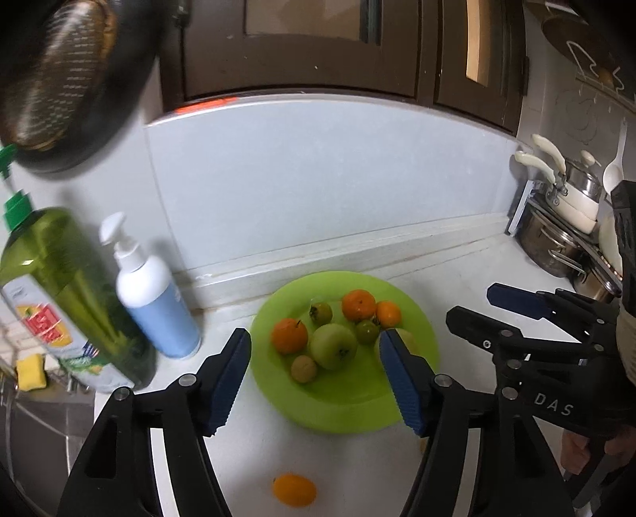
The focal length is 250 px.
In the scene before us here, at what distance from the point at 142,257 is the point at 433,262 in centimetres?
43.5

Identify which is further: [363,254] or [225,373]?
[363,254]

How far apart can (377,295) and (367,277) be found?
0.032m

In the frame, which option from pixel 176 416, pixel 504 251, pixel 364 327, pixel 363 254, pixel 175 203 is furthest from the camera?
pixel 504 251

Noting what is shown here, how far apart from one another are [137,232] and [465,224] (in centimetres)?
55.7

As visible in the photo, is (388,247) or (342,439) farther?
(388,247)

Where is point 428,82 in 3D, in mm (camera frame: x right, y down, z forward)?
(189, -312, 282)

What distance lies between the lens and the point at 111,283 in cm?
18.4

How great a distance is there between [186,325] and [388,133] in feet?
1.081

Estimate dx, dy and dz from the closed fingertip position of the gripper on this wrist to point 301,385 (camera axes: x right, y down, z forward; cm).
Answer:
(-1.4, 8.6, 10.6)

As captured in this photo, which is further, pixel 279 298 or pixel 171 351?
pixel 279 298

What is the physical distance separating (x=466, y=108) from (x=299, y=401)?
0.555m

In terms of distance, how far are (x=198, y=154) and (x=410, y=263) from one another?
363 millimetres

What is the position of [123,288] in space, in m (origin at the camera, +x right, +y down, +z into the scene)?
(-0.175, 0.016, 0.172)

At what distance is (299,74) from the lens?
0.777ft

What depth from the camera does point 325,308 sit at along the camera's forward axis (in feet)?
0.956

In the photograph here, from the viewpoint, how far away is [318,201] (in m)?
0.296

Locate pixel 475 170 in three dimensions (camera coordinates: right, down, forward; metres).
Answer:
(0.298, -0.186, 0.354)

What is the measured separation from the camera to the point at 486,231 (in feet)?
1.532

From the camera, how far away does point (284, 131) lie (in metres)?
0.224

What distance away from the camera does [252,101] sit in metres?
0.200

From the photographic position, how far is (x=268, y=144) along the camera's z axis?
0.227 metres

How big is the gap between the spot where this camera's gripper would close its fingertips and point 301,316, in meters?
0.182

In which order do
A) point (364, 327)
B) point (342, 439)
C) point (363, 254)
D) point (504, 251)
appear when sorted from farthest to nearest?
point (504, 251), point (363, 254), point (364, 327), point (342, 439)

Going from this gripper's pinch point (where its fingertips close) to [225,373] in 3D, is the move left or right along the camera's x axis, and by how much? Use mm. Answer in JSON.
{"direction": "left", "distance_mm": 34}

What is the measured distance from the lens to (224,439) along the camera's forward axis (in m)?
0.192

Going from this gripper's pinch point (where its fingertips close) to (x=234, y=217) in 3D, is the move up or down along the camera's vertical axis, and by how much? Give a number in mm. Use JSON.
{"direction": "up", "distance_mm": 96}
